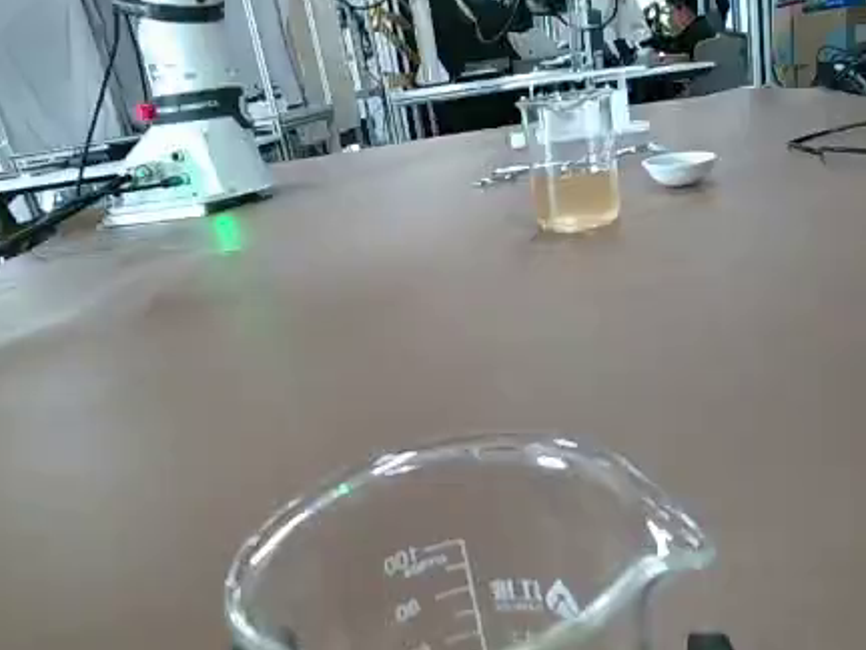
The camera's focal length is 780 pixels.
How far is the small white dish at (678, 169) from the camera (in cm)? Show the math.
True size ≈ 5.7 cm
Edges: (647, 172), (710, 167)
Size in the image = √((710 − 647)² + (172 − 167)²) = 63 px
Distance from the camera = focal length × true size / size in the image = 780 × 5.7 / 63 = 70.6 cm
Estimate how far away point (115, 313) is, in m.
0.575
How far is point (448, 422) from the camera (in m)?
0.316
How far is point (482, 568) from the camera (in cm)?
13.7
